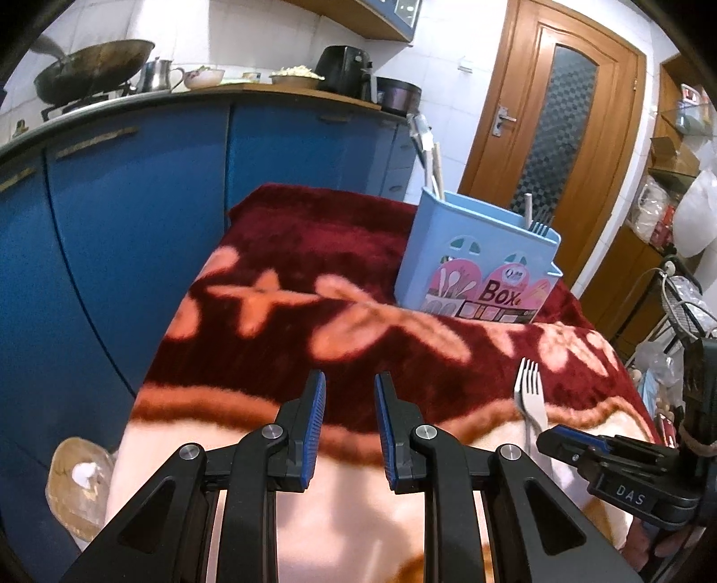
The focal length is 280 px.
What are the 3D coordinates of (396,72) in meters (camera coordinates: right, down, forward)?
(0.253, -1.349, 1.157)

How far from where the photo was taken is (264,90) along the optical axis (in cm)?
41.9

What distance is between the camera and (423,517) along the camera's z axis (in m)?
0.12

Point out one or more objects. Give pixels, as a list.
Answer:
- fork (537, 230)
- wooden door (556, 112)

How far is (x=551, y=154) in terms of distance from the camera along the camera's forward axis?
995mm

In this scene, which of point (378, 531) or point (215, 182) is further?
point (215, 182)

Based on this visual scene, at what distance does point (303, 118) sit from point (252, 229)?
1.573ft

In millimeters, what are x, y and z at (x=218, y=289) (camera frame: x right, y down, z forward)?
(-121, -16, 232)

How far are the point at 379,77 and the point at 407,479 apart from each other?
1.52 meters

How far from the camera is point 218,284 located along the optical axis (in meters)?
0.24

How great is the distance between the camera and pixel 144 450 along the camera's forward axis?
113 mm

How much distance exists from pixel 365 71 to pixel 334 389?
123.9cm

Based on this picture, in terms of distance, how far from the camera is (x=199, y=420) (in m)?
0.14

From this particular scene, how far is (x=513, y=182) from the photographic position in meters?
1.20

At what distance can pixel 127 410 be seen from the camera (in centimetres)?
50.1

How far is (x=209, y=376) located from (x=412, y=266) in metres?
0.20

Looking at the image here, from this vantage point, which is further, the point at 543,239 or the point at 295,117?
the point at 295,117

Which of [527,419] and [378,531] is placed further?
[527,419]
